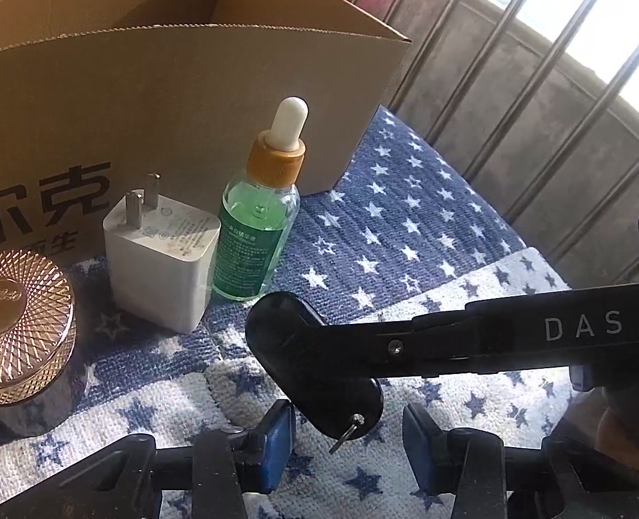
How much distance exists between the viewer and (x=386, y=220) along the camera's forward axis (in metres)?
0.278

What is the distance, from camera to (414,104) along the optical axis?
3.537 ft

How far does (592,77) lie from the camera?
0.722m

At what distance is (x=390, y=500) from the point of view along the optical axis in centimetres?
14.7

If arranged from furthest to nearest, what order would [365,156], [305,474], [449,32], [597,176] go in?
[449,32], [597,176], [365,156], [305,474]

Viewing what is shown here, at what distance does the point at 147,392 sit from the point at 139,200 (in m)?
0.071

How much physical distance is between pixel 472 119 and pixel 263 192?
95.2 cm

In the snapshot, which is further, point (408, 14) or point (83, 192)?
point (408, 14)

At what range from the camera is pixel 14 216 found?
0.445 feet

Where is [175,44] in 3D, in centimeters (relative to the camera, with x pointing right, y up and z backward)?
(-5.0, 7.5, -13.1)

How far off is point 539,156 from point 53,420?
998 mm

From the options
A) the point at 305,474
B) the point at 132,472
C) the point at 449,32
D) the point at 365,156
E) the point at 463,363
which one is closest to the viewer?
the point at 132,472

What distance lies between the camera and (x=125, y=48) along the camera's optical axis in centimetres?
12.0

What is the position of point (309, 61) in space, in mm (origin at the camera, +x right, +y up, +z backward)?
(-6, 87, -176)

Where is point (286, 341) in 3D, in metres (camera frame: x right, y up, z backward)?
(-0.011, -0.027, -0.141)

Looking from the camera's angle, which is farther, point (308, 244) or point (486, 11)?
point (486, 11)

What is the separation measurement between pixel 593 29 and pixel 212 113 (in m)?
0.898

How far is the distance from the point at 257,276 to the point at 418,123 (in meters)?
1.013

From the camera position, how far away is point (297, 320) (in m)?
0.143

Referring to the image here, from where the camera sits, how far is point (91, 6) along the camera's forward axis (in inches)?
9.95

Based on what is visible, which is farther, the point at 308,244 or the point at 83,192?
the point at 308,244

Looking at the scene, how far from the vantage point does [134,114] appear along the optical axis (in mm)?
143

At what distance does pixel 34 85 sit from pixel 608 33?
962mm
